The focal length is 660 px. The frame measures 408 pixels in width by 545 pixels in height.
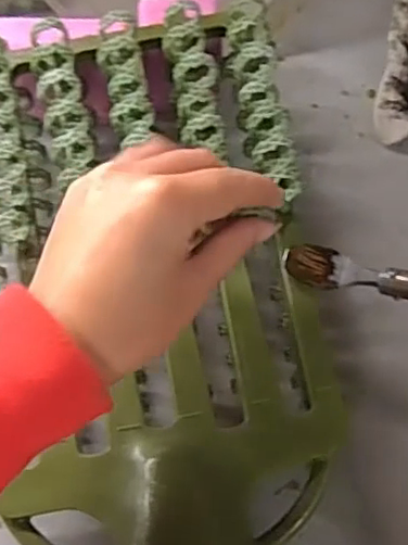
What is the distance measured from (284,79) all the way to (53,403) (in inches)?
14.04

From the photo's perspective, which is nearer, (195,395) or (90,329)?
(90,329)

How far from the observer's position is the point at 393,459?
0.39 m

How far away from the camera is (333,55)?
539 mm

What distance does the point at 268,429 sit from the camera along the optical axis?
0.35 meters

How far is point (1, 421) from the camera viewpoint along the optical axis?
24.3 centimetres

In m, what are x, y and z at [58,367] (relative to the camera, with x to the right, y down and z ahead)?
(-0.055, 0.036, 0.247)

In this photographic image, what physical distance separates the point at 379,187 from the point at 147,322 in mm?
266

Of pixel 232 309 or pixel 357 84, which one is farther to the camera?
pixel 357 84

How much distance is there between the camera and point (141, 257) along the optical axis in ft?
0.87

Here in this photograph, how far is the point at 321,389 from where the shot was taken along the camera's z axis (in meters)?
0.36

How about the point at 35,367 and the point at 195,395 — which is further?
the point at 195,395

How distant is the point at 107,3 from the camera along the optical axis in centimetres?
50.3

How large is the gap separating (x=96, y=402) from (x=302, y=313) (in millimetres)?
152

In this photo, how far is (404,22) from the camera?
1.724 feet

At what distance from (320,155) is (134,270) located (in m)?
0.27

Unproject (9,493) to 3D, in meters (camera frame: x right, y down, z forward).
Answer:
(-0.103, 0.116, 0.336)

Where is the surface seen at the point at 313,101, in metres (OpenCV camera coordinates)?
(0.081, -0.125, 0.514)

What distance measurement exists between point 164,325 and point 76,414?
0.173 feet

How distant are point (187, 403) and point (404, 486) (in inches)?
5.75

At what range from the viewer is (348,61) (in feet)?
1.76

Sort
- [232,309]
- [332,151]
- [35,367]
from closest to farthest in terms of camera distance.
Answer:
1. [35,367]
2. [232,309]
3. [332,151]

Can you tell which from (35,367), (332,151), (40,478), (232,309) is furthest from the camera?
(332,151)
